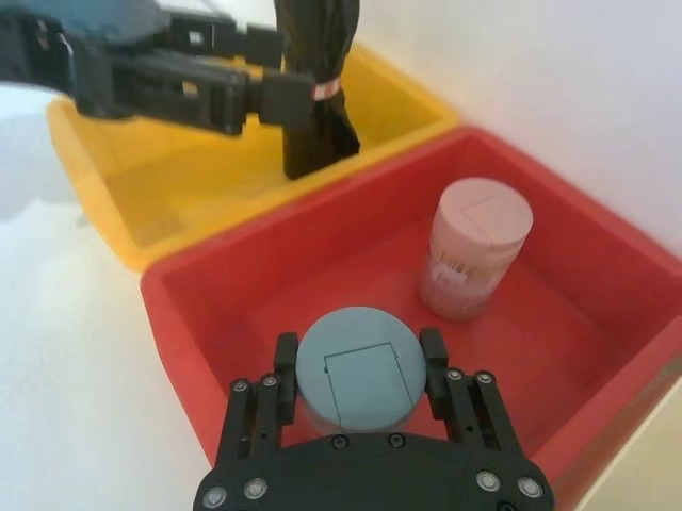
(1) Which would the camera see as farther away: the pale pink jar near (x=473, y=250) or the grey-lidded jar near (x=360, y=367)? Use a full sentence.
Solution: For the pale pink jar near (x=473, y=250) versus the grey-lidded jar near (x=360, y=367), the deeper object is the pale pink jar.
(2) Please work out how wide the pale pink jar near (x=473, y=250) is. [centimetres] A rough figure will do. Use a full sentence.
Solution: To fit around the pale pink jar near (x=473, y=250), the fingers should spread 5 cm.
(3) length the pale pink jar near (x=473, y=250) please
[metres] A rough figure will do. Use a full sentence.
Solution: In real life, the pale pink jar near (x=473, y=250) is about 0.09 m long.
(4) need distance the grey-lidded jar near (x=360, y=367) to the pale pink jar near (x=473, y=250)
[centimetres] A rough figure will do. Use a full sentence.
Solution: distance from the grey-lidded jar near (x=360, y=367) to the pale pink jar near (x=473, y=250) is roughly 9 cm
